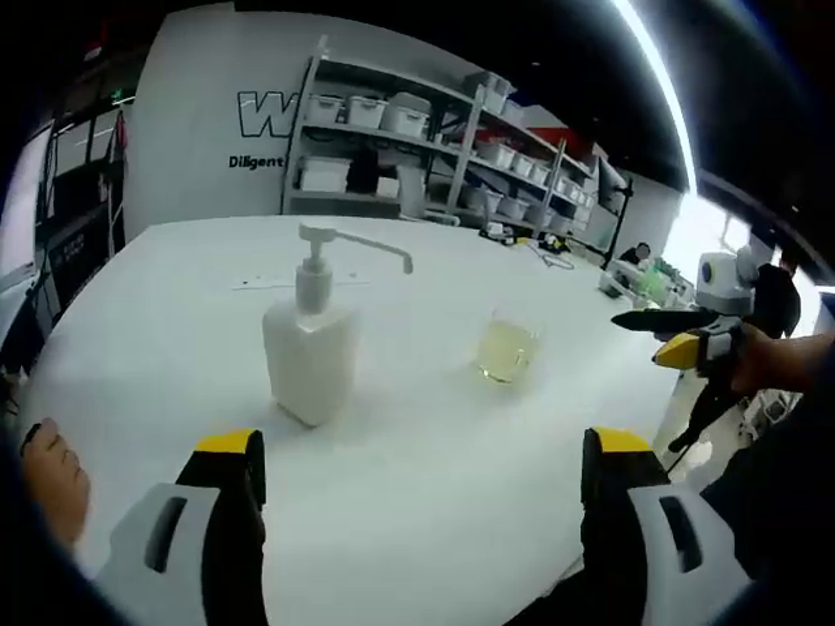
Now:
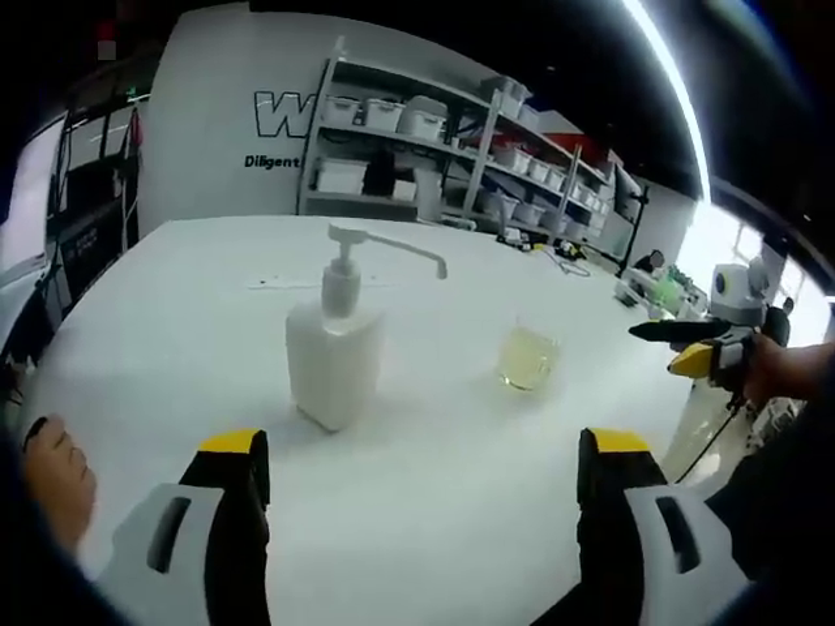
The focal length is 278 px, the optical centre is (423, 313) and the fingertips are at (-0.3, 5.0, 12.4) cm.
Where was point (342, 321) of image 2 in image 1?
[314, 318]
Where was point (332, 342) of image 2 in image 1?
[304, 338]
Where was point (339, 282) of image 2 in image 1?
[311, 280]
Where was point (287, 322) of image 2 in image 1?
[264, 321]
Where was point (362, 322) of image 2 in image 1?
[333, 318]
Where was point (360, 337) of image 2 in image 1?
[333, 333]
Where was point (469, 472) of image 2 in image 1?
[451, 466]
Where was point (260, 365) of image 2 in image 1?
[242, 365]
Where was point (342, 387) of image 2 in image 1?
[319, 383]
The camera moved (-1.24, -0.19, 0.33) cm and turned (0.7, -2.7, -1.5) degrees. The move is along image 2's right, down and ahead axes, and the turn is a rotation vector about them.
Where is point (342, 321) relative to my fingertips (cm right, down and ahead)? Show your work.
In image 1: (314, 318)
Lens distortion: too large to triangulate
Depth ≈ 20.8 cm
Right of the camera ≈ -6.2 cm
Down from the camera ≈ 0.7 cm
From the fingertips = (right, down, depth) - fingertips = (-6.2, 0.7, 20.8) - (-0.3, 5.0, 12.4) = (-5.9, -4.3, 8.4) cm
Between the fingers? no
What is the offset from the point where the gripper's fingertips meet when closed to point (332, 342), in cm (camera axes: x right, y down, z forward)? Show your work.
In image 1: (304, 338)
Lens distortion: too large to triangulate
Depth ≈ 19.8 cm
Right of the camera ≈ -6.8 cm
Down from the camera ≈ 2.2 cm
From the fingertips = (right, down, depth) - fingertips = (-6.8, 2.2, 19.8) - (-0.3, 5.0, 12.4) = (-6.5, -2.8, 7.4) cm
Between the fingers? no
